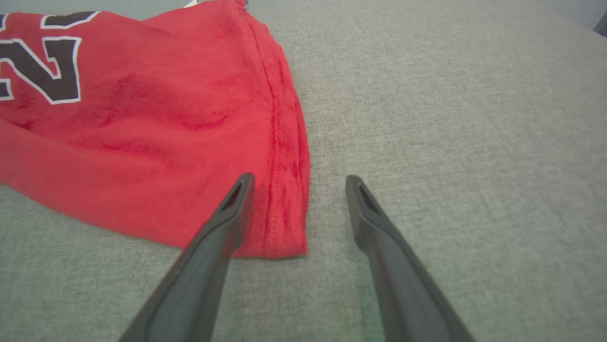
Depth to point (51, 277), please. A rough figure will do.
4 inches
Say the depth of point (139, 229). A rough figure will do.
4 inches
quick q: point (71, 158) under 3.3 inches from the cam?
no
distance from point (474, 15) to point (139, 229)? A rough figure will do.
12 inches
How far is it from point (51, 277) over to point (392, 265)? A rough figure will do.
6 inches
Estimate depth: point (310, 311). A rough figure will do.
3 inches
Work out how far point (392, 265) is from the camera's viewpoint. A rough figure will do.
3 inches
